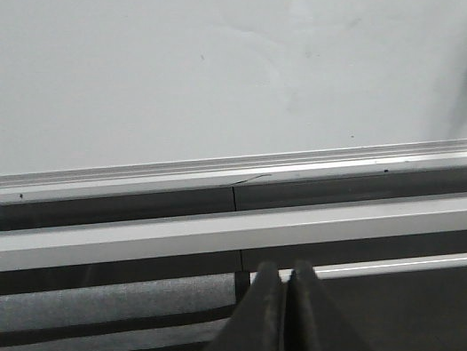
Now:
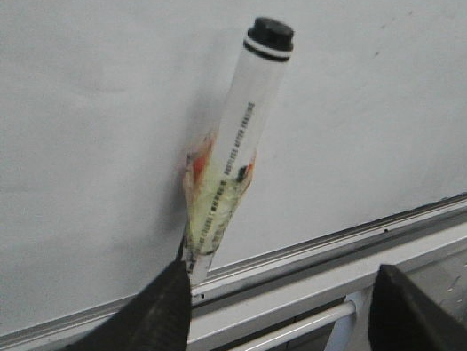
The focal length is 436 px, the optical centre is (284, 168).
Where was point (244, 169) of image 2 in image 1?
out of view
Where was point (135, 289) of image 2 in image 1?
[436, 135]
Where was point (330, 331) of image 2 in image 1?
out of view
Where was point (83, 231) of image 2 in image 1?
[420, 65]
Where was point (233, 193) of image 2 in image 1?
out of view
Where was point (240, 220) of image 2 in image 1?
out of view
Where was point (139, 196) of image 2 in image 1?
[463, 41]
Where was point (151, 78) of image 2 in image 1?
out of view
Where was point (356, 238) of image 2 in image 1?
out of view
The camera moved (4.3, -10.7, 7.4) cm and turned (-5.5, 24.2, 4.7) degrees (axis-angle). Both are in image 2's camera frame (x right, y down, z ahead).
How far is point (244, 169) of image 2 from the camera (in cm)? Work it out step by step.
In image 1: out of view, so can't triangulate
Depth by eye ≈ 15.6 cm
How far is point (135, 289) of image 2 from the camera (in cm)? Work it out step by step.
In image 1: (436, 135)
Lens distortion: small
Without the rotation = (436, 135) rotated by (5.5, -24.2, -4.7) degrees = (242, 90)
Parallax in y = 90 − 289 = -199 px
Pixels from centre = 90 − 168 = -78 px
Depth = (focal length × move down − pixels from centre × move ahead) ÷ parallax = (436 × (-10.7) − (-78) × 7.4) ÷ (-199) = (-4665.2 − (-577.2)) ÷ (-199) = -4088 ÷ (-199) = 20.5 cm
